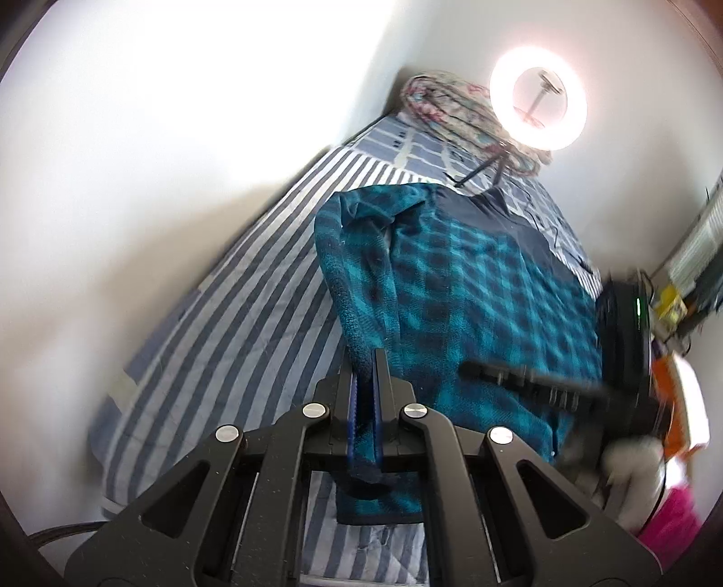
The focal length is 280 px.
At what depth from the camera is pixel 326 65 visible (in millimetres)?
334

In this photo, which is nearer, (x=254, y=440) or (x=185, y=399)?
(x=254, y=440)

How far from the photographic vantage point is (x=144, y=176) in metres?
0.150

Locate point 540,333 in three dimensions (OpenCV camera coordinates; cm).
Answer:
(29.5, 7.8, 39.0)

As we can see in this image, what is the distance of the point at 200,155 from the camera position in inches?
8.11

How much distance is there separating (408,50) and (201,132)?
107.5 cm

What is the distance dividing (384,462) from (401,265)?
333 millimetres

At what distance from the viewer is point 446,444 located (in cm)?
6.2

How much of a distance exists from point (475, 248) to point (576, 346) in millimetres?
284

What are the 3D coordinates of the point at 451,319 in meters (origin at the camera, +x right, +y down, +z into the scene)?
(0.110, 0.041, 0.331)

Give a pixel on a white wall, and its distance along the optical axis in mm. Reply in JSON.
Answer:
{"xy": [158, 136], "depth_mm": 142}

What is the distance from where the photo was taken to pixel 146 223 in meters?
0.175

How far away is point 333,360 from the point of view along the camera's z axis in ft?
0.885

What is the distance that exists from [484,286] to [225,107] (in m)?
0.426

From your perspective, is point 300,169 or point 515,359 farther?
point 300,169

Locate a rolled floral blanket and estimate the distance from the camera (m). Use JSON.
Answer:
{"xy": [456, 113], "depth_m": 0.981}

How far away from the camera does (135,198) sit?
0.493ft

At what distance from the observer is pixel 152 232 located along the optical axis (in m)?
0.188

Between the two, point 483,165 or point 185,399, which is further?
point 483,165

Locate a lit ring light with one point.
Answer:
[537, 106]
